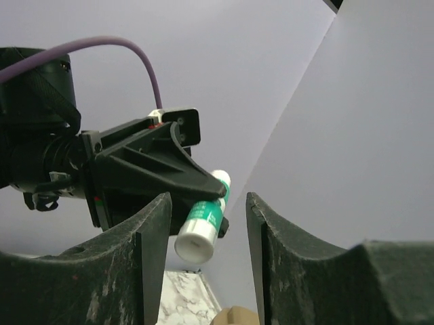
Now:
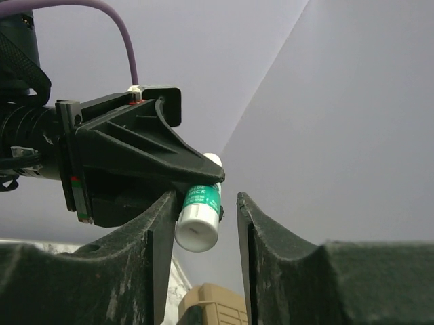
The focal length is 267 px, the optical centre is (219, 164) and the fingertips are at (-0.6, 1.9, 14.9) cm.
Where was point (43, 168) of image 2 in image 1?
[76, 189]
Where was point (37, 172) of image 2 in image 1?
[71, 193]
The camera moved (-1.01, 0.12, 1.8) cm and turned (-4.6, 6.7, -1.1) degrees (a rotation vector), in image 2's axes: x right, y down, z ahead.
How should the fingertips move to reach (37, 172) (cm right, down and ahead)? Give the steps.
Same point in image 1: (71, 193)
Lens distortion: small
With the camera's turn undone = (71, 193) rotated by (4.6, -6.7, 1.1) degrees = (28, 169)
Shift in x = 28 − 37 = -9 px, too small to triangulate
Estimated depth ≈ 19.0 cm
Right of the camera ≈ -13.1 cm
Down from the camera ≈ 0.6 cm
Offset = (right, down, depth) − fingertips = (-13.1, 0.6, 19.0) − (-0.6, 1.9, 14.9) = (-12.5, -1.3, 4.1) cm
Between the fingers? no
